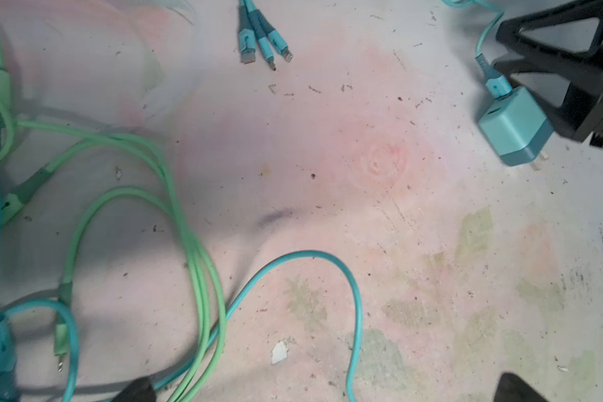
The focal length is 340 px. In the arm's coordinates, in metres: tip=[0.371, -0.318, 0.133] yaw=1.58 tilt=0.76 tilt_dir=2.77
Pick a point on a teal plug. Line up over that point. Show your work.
Teal plug: pixel (515, 127)
Where the gripper would land: (252, 330)
Error right in the picture ≈ 0.190 m
Error up in the picture ≈ 0.131 m
Picture right, in the arm's axes = (cos(yaw), sin(yaw)) = (cos(1.58), sin(1.58)) = (-0.009, 1.000)
Picture up, in the arm's axes = (-sin(yaw), cos(yaw)) = (-1.000, -0.009)
Move = error right × picture right + error up × picture up = 0.190 × (-0.009, 1.000) + 0.131 × (-1.000, -0.009) = (-0.133, 0.189) m
Target = tip + move = (0.371, -0.318) + (-0.133, 0.189) = (0.238, -0.129) m
Distance to move = √((-0.133)² + 0.189²) = 0.231 m
Lined up before moving (within 0.02 m)? 0.231 ≥ 0.02, so no
